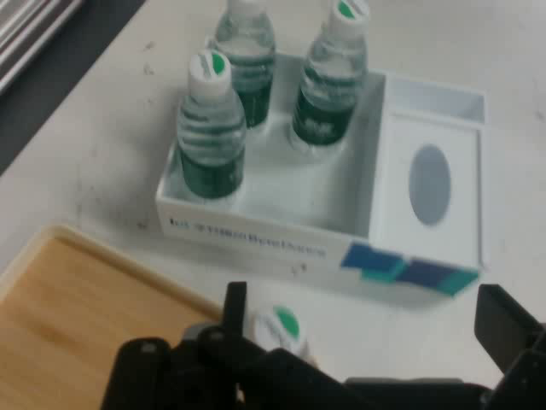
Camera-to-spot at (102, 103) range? 57.7 centimetres
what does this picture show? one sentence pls A wrist camera view of a black gripper over a white table, with small bottled drinks in a white box and a wooden tray nearby.
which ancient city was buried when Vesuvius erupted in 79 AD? Pompeii
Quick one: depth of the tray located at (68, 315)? 47.1 centimetres
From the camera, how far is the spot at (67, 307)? 47.5 centimetres
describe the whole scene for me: Three clear bottles with white caps and green labels stand in a white open box with a blue and teal pattern on one corner. A wooden tray sits at the lower left of the white table, and another white cap with a green mark shows behind the black gripper at the bottom. There's a dark strip with metallic bars at the top left.
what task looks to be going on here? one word Packing
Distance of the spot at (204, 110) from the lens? 40.5 centimetres
